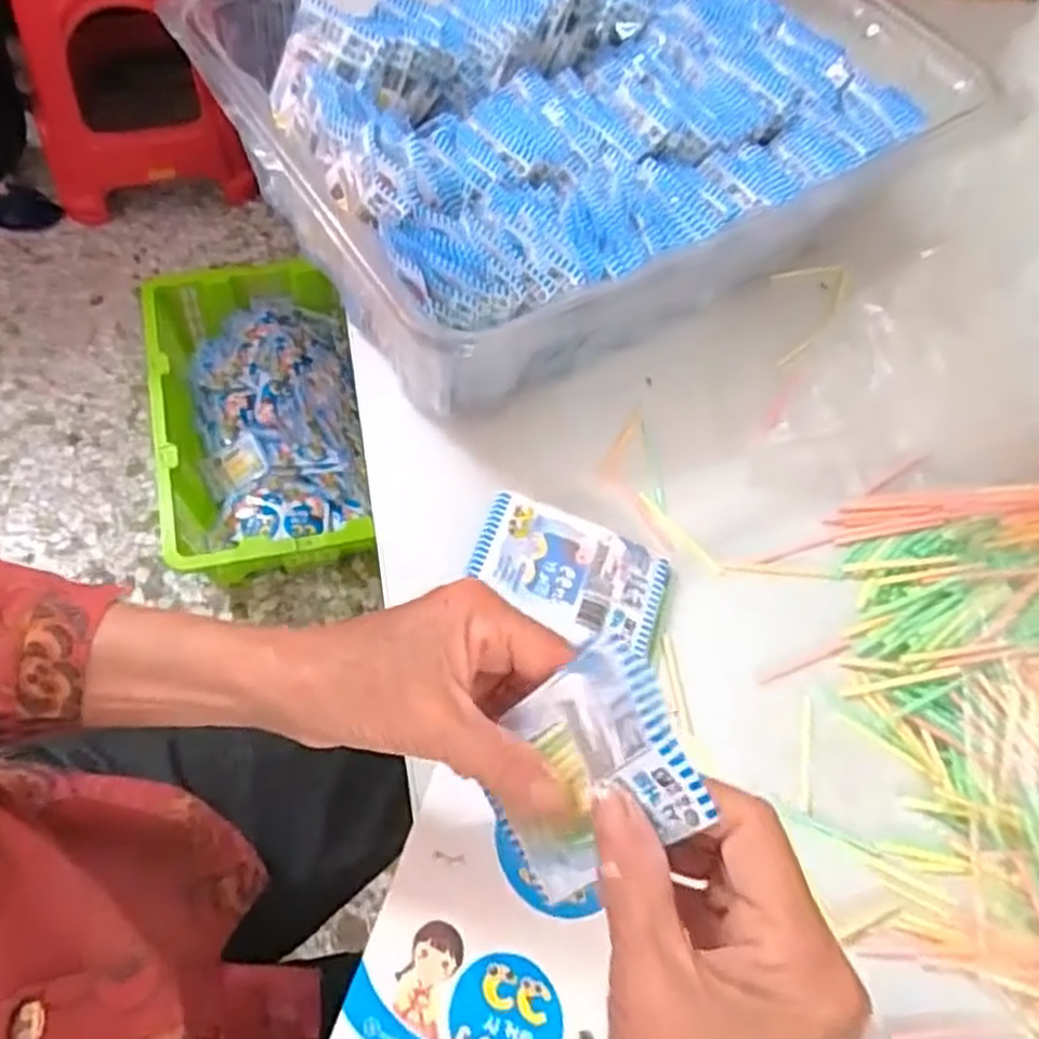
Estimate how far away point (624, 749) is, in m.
0.279
